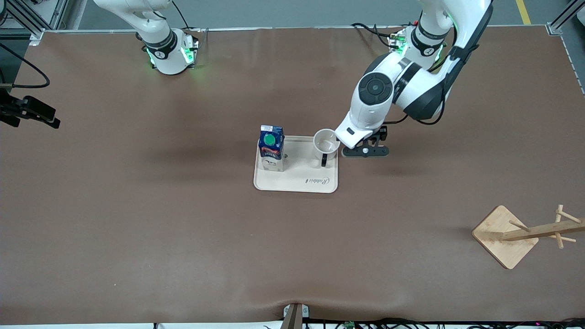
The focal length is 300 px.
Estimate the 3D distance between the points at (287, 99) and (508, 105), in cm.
88.8
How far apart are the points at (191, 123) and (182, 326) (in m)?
0.723
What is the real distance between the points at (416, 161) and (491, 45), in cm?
67.7
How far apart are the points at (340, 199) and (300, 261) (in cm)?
25.5
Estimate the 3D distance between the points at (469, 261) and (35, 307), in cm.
142.3
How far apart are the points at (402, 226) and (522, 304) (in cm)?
42.1
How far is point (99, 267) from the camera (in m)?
1.014
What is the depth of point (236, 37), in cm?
134.5
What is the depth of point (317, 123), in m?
1.192
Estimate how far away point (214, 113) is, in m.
1.215
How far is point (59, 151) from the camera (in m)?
1.170
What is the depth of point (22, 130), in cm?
120.5
